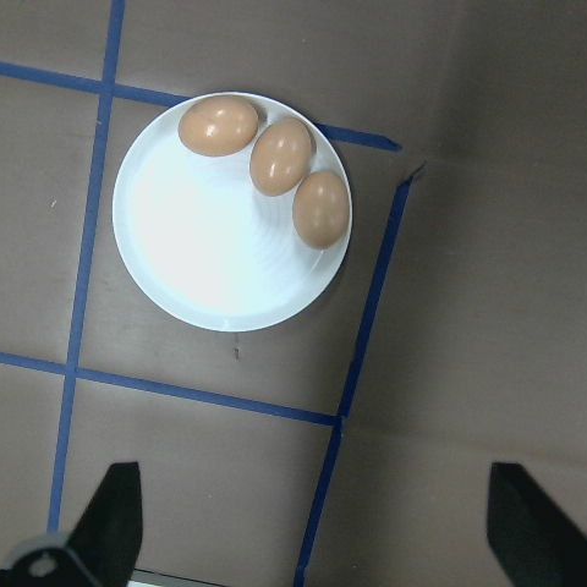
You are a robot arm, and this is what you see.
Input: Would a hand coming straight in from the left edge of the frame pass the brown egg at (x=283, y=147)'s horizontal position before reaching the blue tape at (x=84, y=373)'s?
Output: no
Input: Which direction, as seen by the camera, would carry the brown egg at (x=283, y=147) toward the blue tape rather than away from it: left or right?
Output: left
